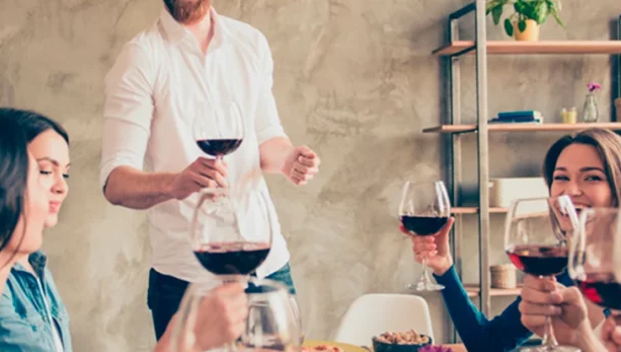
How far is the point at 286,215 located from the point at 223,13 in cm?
108

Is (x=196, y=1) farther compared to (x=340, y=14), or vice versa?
(x=340, y=14)

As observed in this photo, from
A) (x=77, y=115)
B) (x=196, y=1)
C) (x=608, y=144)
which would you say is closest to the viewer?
(x=608, y=144)

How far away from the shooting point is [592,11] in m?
4.22

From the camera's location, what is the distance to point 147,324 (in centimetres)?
390

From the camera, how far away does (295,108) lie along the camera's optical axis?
404 cm

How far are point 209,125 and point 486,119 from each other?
2344 millimetres

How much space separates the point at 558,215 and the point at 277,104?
2715mm

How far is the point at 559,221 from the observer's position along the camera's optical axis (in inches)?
56.4

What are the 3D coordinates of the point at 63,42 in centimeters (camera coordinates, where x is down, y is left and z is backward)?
(-66, 122, -386)

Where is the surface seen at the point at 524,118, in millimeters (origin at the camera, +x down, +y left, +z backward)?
(-287, -1064, -3862)

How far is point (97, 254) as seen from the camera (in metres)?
3.87

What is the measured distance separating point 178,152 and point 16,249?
1.24 meters

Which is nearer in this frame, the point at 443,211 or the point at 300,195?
the point at 443,211

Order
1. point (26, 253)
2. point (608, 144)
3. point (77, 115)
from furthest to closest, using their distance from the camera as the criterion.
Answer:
point (77, 115) > point (608, 144) > point (26, 253)

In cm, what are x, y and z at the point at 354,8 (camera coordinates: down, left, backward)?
(-87, -23, -408)

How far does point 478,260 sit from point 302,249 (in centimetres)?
95

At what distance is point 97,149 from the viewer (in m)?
3.87

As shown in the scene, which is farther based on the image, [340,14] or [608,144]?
[340,14]

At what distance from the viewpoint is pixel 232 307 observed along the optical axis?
0.76 m

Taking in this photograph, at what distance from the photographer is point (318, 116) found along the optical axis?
160 inches

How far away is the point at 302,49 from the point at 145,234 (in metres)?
1.25

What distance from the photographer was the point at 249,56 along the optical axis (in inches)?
109
